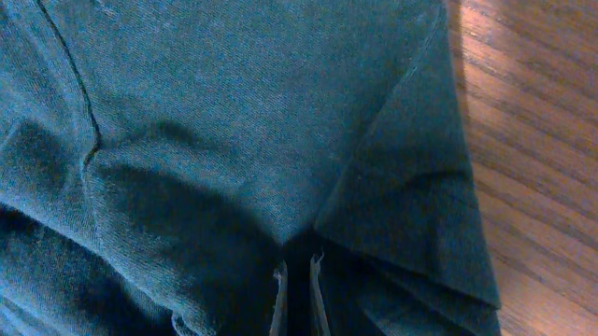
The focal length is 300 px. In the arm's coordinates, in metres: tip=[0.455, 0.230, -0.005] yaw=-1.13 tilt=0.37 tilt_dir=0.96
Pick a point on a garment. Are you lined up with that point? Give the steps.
Garment: at (231, 131)
Going straight down, the gripper lands at: (295, 277)
Error right in the image ≈ -0.022 m
Error up in the image ≈ 0.046 m
Image right, in the arm's axes = (cos(yaw), sin(yaw)) = (cos(-1.13), sin(-1.13)) = (0.427, -0.904)
Image up, in the arm's axes = (-sin(yaw), cos(yaw)) = (0.904, 0.427)
Move = error right × image right + error up × image up = -0.022 × (0.427, -0.904) + 0.046 × (0.904, 0.427) = (0.032, 0.040) m
Goal = tip + move = (0.455, 0.230) + (0.032, 0.040) = (0.487, 0.270) m
Length of the move = √(0.032² + 0.040²) = 0.051 m
Lined up (within 0.02 m)? 0.051 ≥ 0.02, so no
